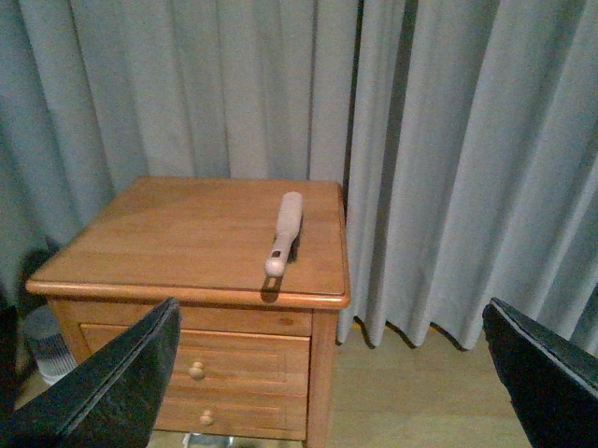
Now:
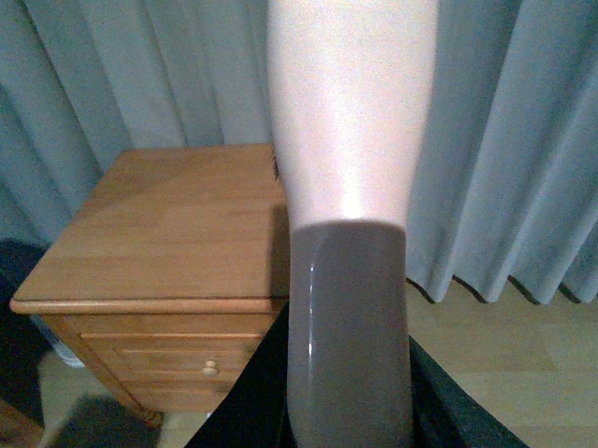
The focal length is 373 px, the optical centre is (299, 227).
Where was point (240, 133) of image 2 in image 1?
[245, 169]
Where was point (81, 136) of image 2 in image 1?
[105, 162]
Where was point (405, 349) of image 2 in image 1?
on the gripper
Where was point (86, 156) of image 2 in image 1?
[105, 180]
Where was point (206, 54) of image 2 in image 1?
[224, 100]
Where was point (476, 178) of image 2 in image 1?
[449, 221]
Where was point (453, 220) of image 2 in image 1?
[430, 261]
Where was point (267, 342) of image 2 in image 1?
on the gripper
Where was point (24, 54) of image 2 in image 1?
[74, 88]
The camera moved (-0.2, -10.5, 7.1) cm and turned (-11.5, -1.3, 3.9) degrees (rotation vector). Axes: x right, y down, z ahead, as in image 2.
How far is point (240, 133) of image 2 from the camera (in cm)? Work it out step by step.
Match in image 1: (245, 169)
Lens distortion: small
Corrected for the turn = (245, 169) rotated by (11.5, 1.3, -3.9) degrees = (244, 93)
Parallax in y = 93 - 133 = -40 px
Pixels from centre = 93 - 227 = -134 px
Depth = (focal length · move down - pixels from centre · move ahead) / parallax = (373 · (-10.5) - (-134) · 7.1) / (-40) = (-3916.5 - (-951.4)) / (-40) = -2965.1 / (-40) = 74.1 cm
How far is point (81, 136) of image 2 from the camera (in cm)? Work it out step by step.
Match in image 1: (105, 162)
Lens distortion: small
Corrected for the turn = (105, 162) rotated by (11.5, 1.3, -3.9) degrees = (99, 96)
Parallax in y = 96 - 136 = -40 px
Pixels from centre = 96 - 227 = -131 px
Depth = (focal length · move down - pixels from centre · move ahead) / parallax = (373 · (-10.5) - (-131) · 7.1) / (-40) = (-3916.5 - (-930.1)) / (-40) = -2986.4 / (-40) = 74.7 cm
